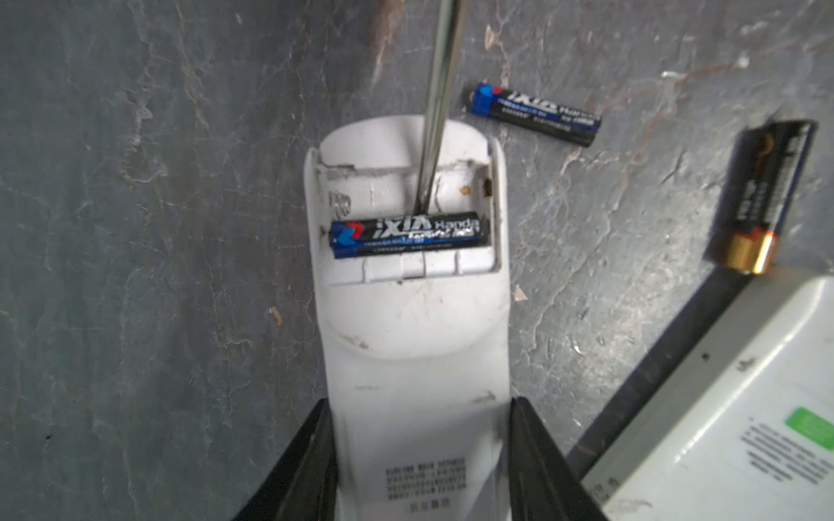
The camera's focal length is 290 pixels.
Does nudging the loose battery at (534,113) on its right side, as the camera sees it, move it closer or farther, relative to the seated battery at (408,235)?

closer

To separate the loose battery at (534,113) from the seated battery at (408,235) by inserting the gripper between them, on which side of the seated battery at (408,235) does it enter in the image, left or right?

right

